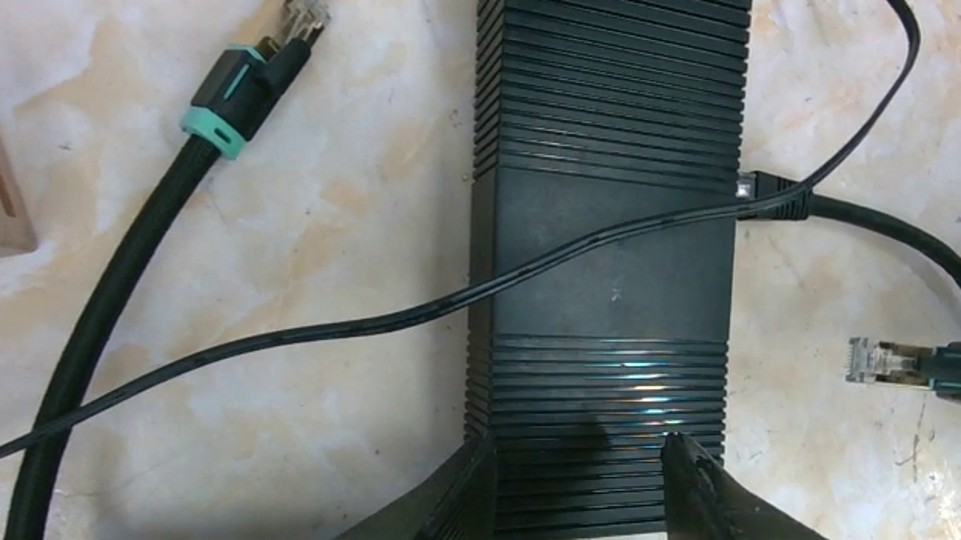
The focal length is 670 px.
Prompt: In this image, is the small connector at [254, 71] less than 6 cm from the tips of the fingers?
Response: No

